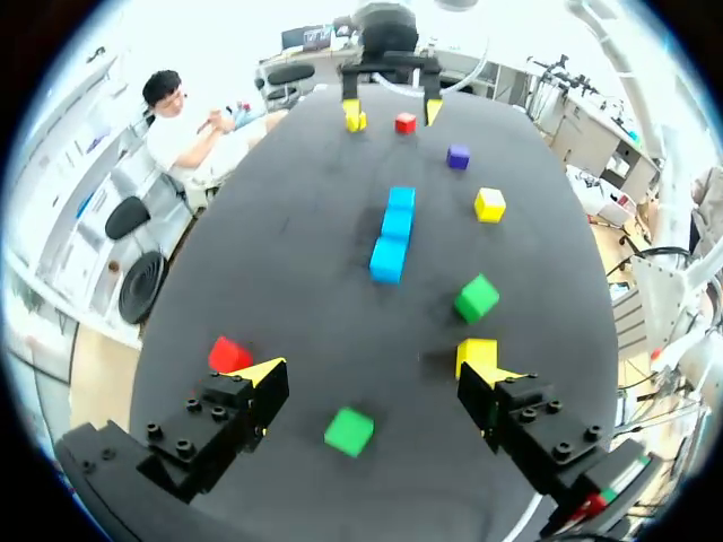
- Please determine whether the point at column 319, row 281 is closer to the camera than the green cube seen at column 348, row 429.
- No.
- How far does the camera sit from the point at column 380, row 260?
- 23.1 centimetres.
- Let me know the depth of the point at column 534, row 318.
- 22.2 centimetres.
